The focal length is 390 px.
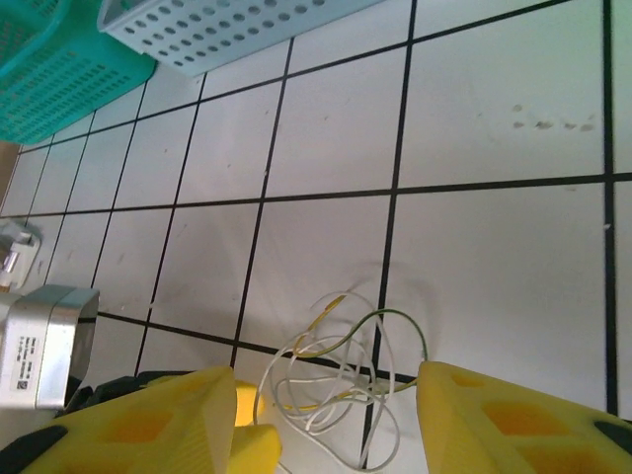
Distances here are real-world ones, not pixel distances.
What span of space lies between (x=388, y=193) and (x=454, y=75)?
77mm

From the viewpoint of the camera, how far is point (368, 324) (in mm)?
211

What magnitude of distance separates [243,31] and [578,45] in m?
0.22

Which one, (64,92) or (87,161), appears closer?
(64,92)

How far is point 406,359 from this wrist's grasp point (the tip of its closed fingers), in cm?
11.4

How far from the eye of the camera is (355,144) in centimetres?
24.7

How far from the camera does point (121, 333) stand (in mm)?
329

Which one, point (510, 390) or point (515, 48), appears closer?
point (510, 390)

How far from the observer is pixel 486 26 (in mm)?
218

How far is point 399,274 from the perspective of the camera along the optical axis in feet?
0.69

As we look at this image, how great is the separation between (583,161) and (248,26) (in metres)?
0.24

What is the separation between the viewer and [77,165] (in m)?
0.46

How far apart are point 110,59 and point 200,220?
0.651ft

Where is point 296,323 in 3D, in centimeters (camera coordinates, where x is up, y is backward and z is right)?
(-5.0, -23.7, -1.1)

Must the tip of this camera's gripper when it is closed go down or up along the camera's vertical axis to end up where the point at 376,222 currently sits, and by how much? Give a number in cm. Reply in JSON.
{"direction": "up", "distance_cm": 4.5}

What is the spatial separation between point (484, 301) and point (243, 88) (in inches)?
9.95

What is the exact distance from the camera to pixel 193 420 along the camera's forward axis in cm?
6.7

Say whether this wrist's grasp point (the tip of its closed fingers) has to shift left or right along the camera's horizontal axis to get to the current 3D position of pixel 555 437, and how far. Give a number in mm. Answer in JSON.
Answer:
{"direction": "right", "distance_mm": 35}

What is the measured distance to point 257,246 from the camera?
0.27 metres

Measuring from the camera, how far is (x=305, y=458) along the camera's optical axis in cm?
21.1

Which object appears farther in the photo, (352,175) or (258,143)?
(258,143)

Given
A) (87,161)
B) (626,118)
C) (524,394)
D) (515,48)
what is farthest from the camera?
(87,161)

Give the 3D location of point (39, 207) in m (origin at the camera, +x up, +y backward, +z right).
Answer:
(0.042, -0.489, -0.350)

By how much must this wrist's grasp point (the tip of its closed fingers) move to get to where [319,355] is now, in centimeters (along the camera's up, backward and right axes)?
(-3.1, -12.9, 0.0)

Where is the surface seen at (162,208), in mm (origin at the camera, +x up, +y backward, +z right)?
(28, -342, -135)

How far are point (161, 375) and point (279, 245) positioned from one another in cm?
10.5

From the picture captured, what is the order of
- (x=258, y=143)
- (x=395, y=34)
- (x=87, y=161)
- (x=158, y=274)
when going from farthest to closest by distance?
(x=87, y=161)
(x=158, y=274)
(x=258, y=143)
(x=395, y=34)
